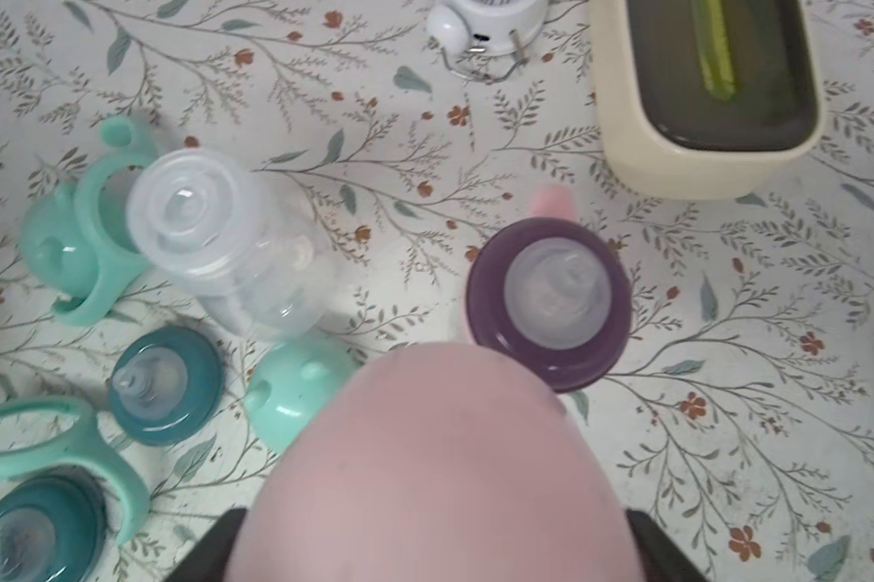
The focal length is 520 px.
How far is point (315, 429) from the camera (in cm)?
8.3
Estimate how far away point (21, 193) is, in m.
0.372
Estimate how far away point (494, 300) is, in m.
0.203
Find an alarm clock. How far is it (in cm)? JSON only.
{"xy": [485, 20], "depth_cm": 36.8}
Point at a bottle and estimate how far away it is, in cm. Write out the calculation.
Pixel: (213, 225)
Opposite edges: (189, 290), (276, 196)
Size in the image = √((276 − 189)² + (290 − 196)²) = 128 px
Actual size ≈ 5.4 cm
Depth = focal length × actual size / size in the image = 520 × 5.4 / 128 = 21.9 cm
